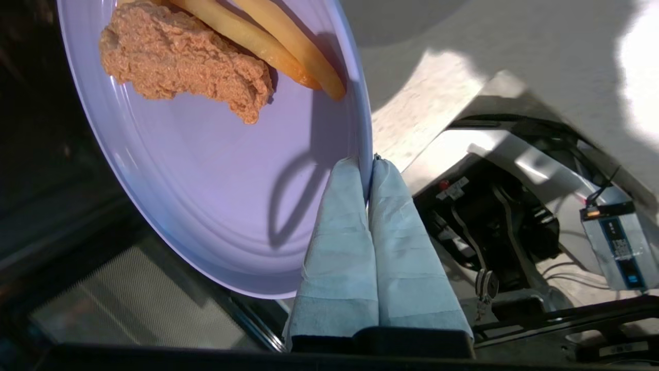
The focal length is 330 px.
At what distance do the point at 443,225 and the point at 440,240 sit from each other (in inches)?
2.21

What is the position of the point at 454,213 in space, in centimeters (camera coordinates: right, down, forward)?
(36.3, 7.3, 98.4)

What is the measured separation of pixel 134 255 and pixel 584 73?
0.490 m

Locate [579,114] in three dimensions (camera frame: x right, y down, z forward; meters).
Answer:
(0.165, -0.049, 0.219)

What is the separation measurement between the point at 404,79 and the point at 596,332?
12.65 inches

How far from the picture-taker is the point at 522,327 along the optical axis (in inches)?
15.22

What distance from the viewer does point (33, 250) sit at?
1.163ft

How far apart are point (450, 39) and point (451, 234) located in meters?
0.894

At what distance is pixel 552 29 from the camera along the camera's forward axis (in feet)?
0.664

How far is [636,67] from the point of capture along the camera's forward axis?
19.4cm

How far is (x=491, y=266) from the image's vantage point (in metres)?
0.925

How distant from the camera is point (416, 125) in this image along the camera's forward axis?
0.261 meters

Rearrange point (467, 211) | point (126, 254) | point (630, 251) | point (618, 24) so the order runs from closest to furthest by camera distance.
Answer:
1. point (618, 24)
2. point (126, 254)
3. point (630, 251)
4. point (467, 211)

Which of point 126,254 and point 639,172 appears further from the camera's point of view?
point 126,254

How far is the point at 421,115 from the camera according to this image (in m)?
0.253

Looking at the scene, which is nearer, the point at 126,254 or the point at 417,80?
the point at 417,80

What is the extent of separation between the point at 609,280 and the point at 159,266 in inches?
38.61

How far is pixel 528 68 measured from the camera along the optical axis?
217 mm

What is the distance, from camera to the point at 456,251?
1.046m

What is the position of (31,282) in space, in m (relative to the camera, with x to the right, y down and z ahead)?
(-0.313, 0.098, 0.346)

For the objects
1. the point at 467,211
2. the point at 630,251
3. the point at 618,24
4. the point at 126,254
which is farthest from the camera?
the point at 467,211

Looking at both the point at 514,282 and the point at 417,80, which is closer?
the point at 417,80

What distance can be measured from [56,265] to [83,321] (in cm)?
7.1
